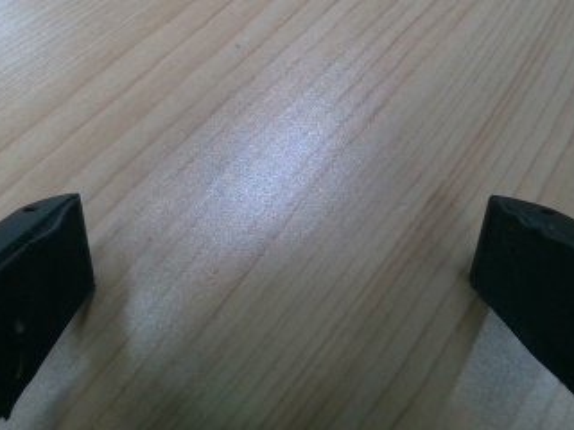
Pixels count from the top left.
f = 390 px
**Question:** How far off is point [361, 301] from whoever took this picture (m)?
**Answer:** 0.098 metres or so.

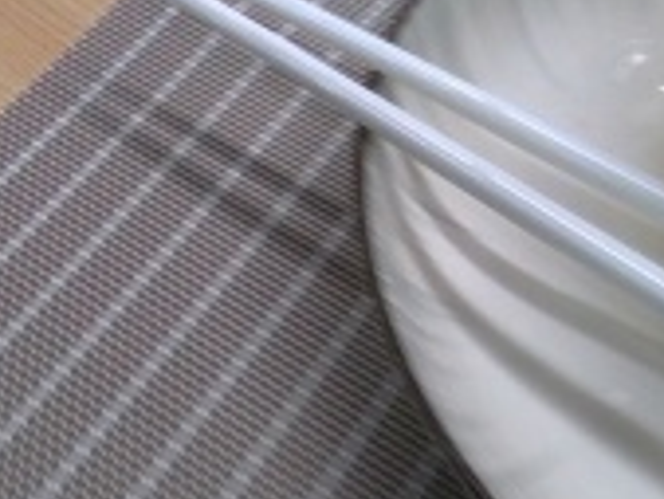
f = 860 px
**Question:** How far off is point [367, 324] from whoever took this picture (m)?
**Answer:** 0.163 metres or so.

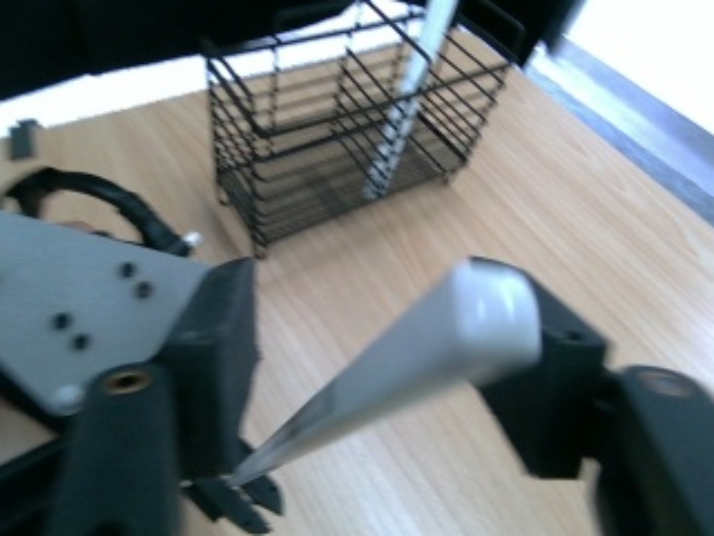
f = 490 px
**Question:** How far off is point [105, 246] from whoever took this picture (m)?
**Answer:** 0.130 metres or so.

